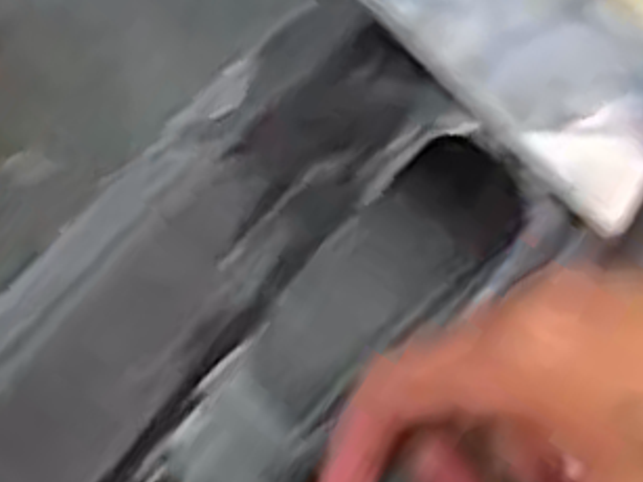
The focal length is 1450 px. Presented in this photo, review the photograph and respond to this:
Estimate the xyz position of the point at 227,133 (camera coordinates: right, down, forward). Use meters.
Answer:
(-0.032, -0.037, 0.495)

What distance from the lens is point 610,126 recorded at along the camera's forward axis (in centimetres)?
50.1

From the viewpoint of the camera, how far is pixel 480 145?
0.49 m

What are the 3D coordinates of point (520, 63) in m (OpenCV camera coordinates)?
(0.069, -0.061, 0.505)

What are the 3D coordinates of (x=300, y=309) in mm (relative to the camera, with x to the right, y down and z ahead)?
(-7, 24, 506)

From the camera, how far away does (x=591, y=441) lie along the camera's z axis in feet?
1.08

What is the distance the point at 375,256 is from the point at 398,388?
0.14 m

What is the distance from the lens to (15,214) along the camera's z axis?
488 millimetres

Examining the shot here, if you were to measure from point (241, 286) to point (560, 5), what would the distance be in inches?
6.44

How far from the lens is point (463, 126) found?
48.8 centimetres

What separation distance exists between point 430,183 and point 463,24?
5.8 centimetres

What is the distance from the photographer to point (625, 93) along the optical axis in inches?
20.14

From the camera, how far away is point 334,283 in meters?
0.50

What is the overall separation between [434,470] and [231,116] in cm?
16.2

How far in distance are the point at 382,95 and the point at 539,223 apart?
2.68 inches

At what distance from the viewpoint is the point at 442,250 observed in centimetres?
49.8

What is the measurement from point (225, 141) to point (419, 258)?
78 mm

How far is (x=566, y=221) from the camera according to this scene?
1.602 ft
